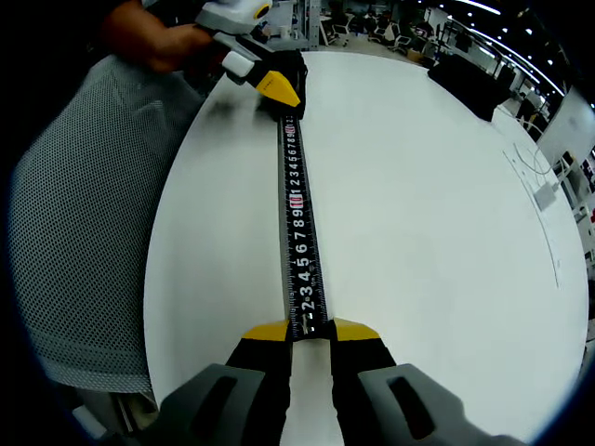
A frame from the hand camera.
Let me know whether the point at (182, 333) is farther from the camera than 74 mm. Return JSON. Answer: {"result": true}
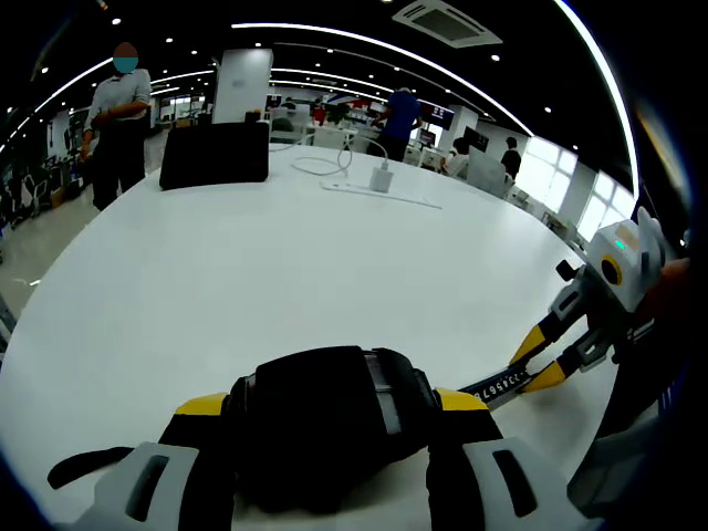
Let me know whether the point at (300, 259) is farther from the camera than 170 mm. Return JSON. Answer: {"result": true}
